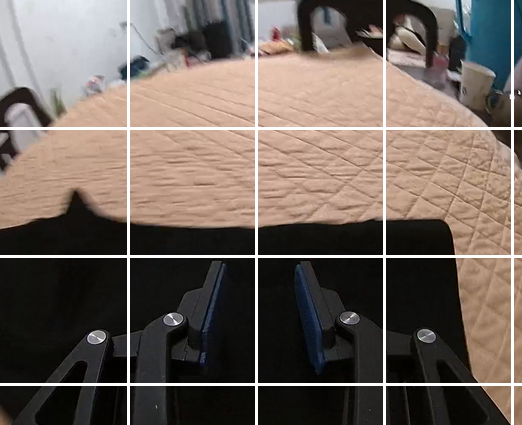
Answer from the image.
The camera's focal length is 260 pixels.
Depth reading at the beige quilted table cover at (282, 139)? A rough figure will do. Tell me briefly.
Its depth is about 286 mm.
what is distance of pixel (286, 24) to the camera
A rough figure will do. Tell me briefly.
About 3321 mm from the camera.
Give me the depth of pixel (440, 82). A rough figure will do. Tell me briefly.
Maybe 393 mm.
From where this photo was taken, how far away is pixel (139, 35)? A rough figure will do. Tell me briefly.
Estimated at 2237 mm.
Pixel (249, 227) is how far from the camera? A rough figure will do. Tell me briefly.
Roughly 203 mm from the viewpoint.
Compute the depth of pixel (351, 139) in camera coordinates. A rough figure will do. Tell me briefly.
Depth: 273 mm.
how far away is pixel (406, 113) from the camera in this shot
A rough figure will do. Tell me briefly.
It's 301 mm away.
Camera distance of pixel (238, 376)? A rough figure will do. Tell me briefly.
Roughly 123 mm from the viewpoint.
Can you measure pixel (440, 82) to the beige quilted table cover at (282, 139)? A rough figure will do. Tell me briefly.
Approximately 409 mm.
